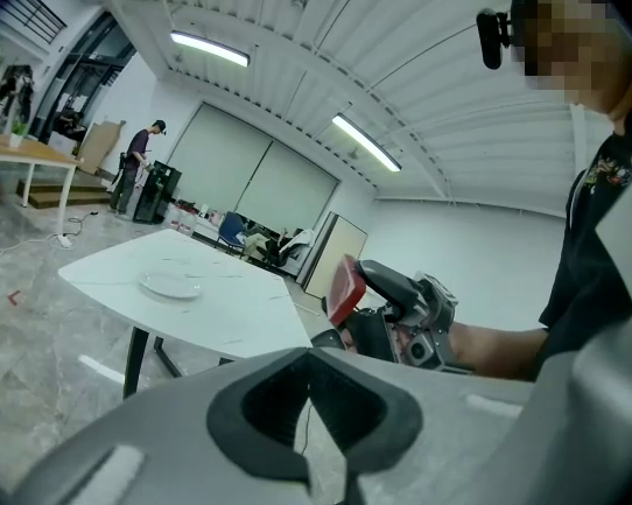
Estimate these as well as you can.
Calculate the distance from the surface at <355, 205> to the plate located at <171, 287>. 431 cm
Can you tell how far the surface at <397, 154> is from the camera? 267 cm
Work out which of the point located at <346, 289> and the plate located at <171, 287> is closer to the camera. the point located at <346, 289>
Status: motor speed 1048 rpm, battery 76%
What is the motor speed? 1048 rpm
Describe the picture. A wrist or gripper camera looks over a white table with a plate on it, with a person holding a device at the right and another person standing in the background of a large room.
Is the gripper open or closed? The tips look closed.
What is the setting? It is a large indoor room with a white table, a grey floor and a corrugated ceiling.
